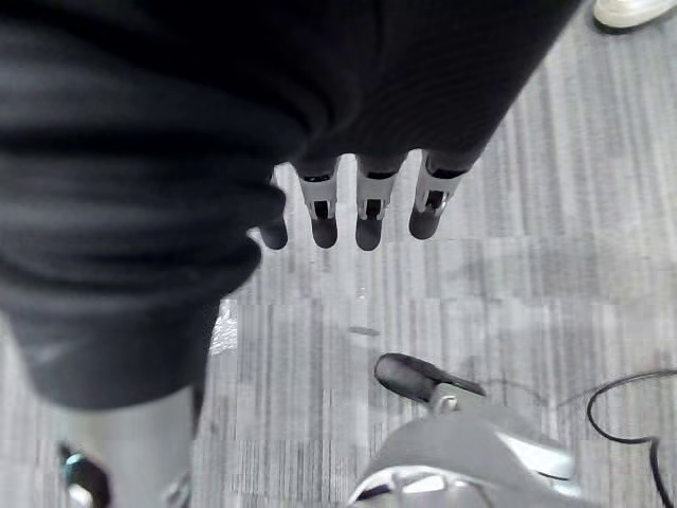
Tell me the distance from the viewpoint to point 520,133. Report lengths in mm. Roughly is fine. Roughly 659mm from the viewpoint.
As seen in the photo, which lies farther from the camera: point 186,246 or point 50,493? That's point 50,493.
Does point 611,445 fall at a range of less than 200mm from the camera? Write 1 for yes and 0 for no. 0
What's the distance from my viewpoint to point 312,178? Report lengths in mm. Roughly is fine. Around 143mm.
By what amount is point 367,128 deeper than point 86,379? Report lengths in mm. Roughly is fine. I'd say 25mm.
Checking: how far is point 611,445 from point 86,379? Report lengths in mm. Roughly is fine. Looks like 772mm.
